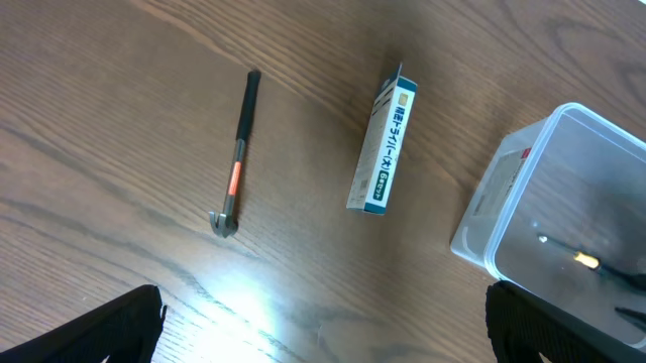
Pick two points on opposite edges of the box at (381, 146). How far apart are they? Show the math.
True span ≈ 13.6 cm
Opposite edges: (365, 211), (400, 75)
Span in pixels = √((400 − 365)² + (211 − 75)²) = 140 px
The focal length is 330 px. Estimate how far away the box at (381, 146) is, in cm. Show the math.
Distance from the camera = focal length × true span / span in pixels = 330 × 13.6 / 140 = 32.1 cm
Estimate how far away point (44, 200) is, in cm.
34.5
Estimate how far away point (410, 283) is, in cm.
37.8
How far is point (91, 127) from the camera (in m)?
0.355
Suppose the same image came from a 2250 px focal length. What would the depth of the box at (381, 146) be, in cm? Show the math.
Distance from the camera = focal length × true span / span in pixels = 2250 × 13.6 / 140 = 218.6 cm
